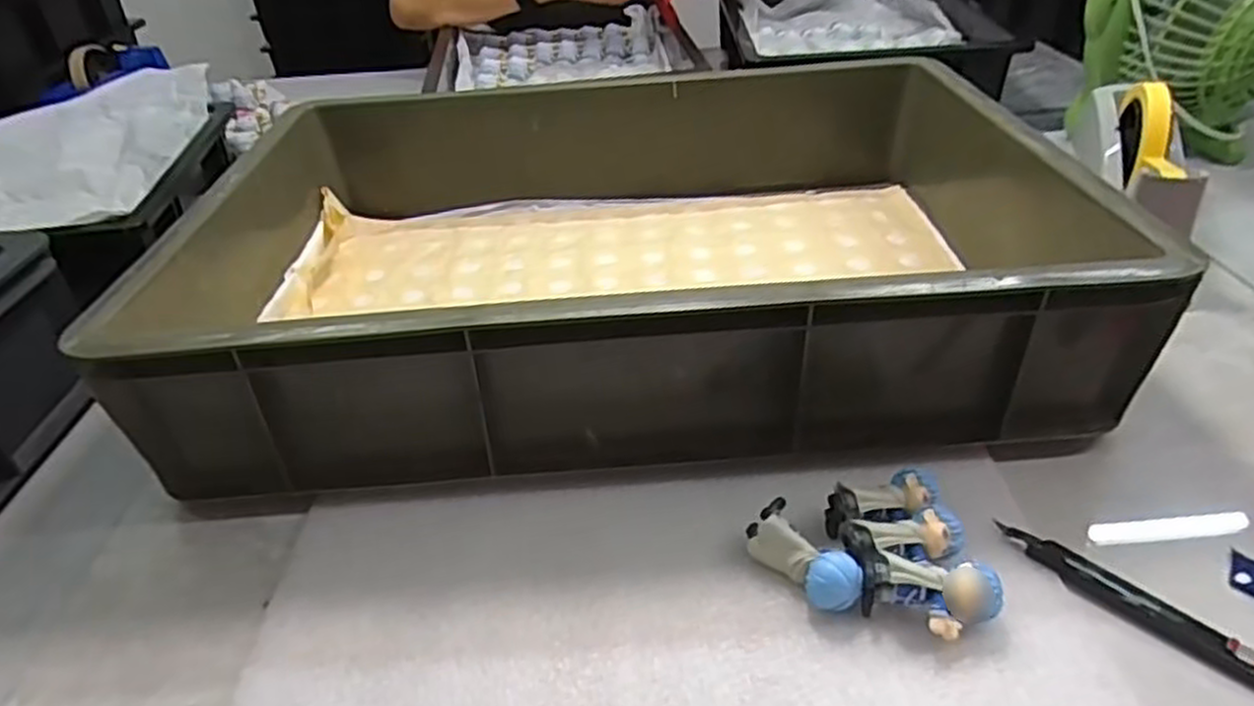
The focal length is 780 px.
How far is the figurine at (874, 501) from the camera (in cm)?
41.8
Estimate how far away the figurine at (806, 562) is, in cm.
39.4
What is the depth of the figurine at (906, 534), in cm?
39.6
